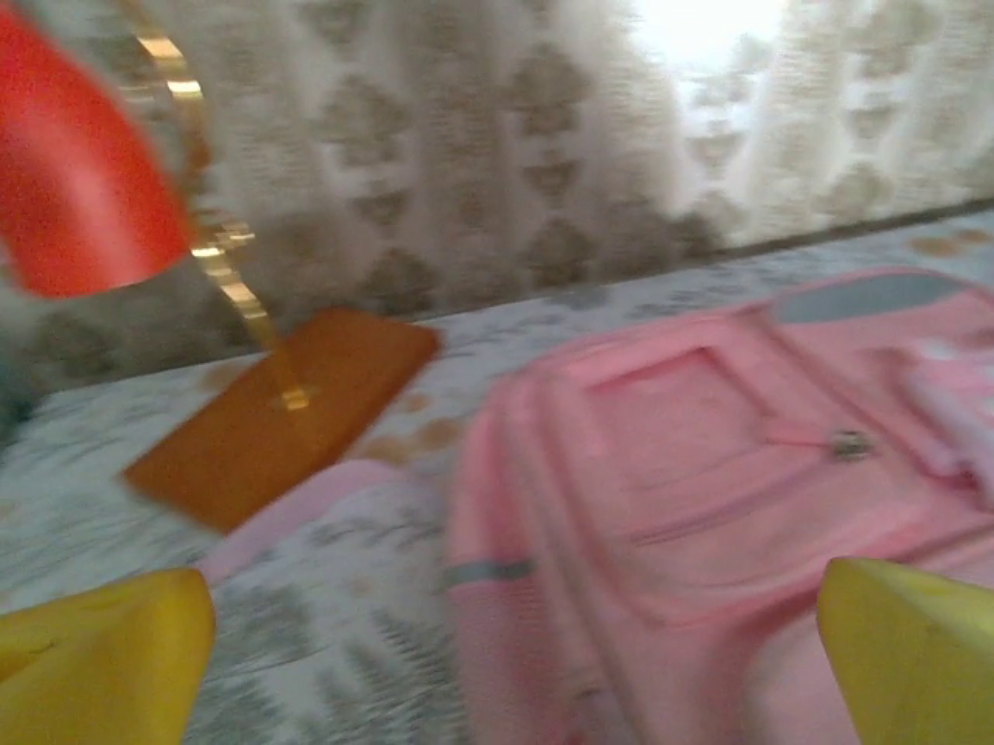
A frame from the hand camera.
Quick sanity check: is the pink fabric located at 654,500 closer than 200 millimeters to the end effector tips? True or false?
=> true
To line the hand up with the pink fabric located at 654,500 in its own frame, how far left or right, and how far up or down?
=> right by 59 millimeters, down by 81 millimeters
